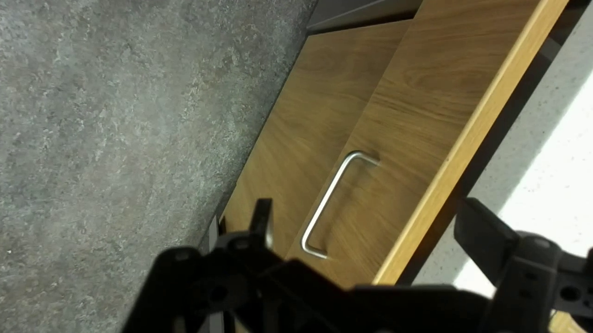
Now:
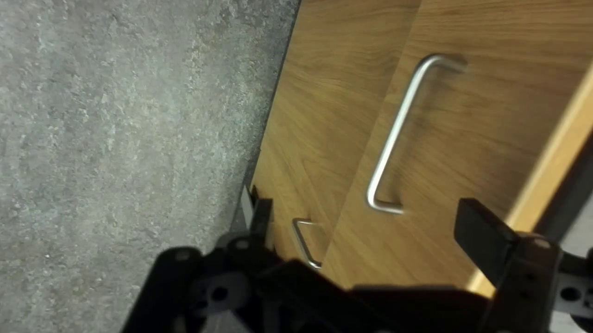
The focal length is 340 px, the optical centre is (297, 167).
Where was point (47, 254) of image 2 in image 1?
[9, 250]
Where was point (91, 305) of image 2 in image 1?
[40, 309]
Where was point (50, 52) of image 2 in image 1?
[64, 65]
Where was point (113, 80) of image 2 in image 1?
[115, 98]
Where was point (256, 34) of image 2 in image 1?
[251, 83]
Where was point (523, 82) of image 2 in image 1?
[403, 182]
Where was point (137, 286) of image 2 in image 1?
[90, 297]
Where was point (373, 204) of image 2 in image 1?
[305, 248]
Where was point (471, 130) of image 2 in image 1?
[373, 206]
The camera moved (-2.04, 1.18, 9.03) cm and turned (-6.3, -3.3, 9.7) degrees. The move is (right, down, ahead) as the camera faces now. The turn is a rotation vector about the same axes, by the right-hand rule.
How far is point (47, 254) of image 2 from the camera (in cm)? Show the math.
Same point in image 1: (9, 250)
Lens distortion: small
Corrected for the turn = (9, 250) rotated by (6.3, 3.3, -9.7) degrees = (62, 251)
Shift in x = 62 - 47 = 15 px
Pixels from centre = 62 - 297 = -235 px
Depth = (focal length * move right - pixels from centre * move ahead) / shift = (340 * (-2.04) - (-235) * 9.03) / 15 = (-693.6 - (-2122.05)) / 15 = 1428.45 / 15 = 95.2 cm
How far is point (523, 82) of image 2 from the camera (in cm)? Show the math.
Same point in image 1: (403, 182)
Lens distortion: small
Corrected for the turn = (403, 182) rotated by (6.3, 3.3, -9.7) degrees = (423, 124)
Shift in x = 423 - 523 = -100 px
Pixels from centre = 423 - 297 = 126 px
Depth = (focal length * move right - pixels from centre * move ahead) / shift = (340 * (-2.04) - 126 * 9.03) / (-100) = (-693.6 - 1137.78) / (-100) = -1831.38 / (-100) = 18.3 cm
